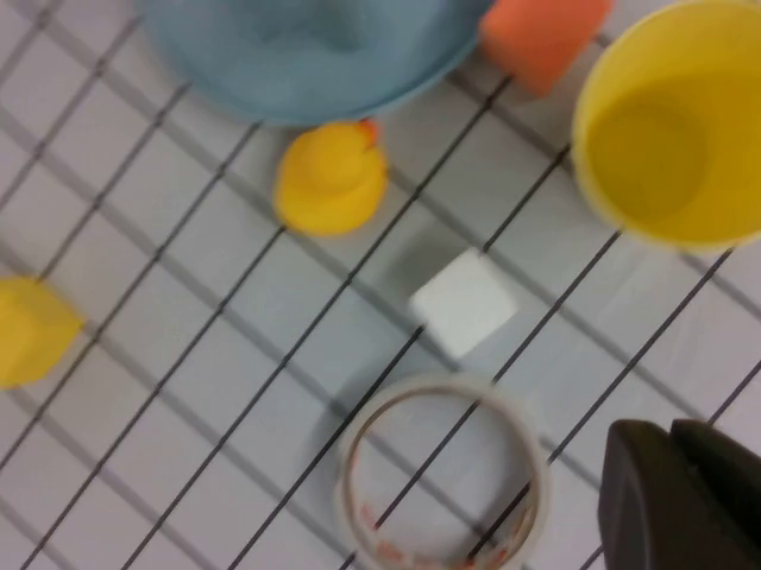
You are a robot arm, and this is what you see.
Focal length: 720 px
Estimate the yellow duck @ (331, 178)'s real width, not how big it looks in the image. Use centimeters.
About 5.0 cm.
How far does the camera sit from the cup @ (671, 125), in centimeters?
31.1 cm or so.
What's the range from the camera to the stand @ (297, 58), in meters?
About 0.340 m from the camera.
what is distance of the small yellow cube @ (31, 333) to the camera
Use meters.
0.323 m, roughly.
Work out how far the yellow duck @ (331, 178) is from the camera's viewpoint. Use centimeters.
The depth is 30.6 cm.
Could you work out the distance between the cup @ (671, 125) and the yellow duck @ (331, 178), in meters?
Looks like 0.147 m.
